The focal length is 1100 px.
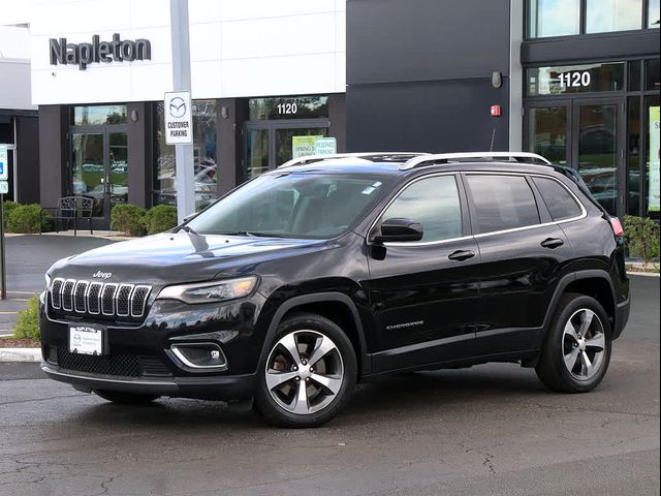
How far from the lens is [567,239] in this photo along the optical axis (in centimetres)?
815

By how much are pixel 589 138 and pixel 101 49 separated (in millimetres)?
13839

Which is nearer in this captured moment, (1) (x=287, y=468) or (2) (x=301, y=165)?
(1) (x=287, y=468)

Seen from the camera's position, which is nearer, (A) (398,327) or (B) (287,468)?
(B) (287,468)

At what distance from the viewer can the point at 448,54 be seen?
69.7 ft

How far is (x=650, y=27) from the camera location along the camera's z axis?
1869 centimetres

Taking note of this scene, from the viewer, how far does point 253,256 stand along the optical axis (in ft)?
22.6

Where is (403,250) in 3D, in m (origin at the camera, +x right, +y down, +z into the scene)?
(0.49, 0.02, 7.41)

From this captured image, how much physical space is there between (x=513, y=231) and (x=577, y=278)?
24.6 inches

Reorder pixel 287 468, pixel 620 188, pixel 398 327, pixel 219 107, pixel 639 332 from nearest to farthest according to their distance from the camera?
pixel 639 332 < pixel 287 468 < pixel 398 327 < pixel 620 188 < pixel 219 107

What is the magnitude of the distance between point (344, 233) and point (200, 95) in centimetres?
2016

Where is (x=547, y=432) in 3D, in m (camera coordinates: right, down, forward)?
(1.37, 1.16, 6.97)

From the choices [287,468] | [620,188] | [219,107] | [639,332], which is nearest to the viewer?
[639,332]

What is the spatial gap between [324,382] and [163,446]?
1.08 m

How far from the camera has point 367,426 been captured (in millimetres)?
7195

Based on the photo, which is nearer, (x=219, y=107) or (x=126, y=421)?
(x=126, y=421)

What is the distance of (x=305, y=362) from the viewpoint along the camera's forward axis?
698 centimetres

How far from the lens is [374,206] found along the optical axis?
748cm

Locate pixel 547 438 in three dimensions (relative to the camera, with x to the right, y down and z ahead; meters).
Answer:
(1.34, 1.18, 6.81)

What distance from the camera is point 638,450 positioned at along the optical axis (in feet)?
21.4

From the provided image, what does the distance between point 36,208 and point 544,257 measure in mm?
23305

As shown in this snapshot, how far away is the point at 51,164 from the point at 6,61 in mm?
5298

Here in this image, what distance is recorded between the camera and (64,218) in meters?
29.2
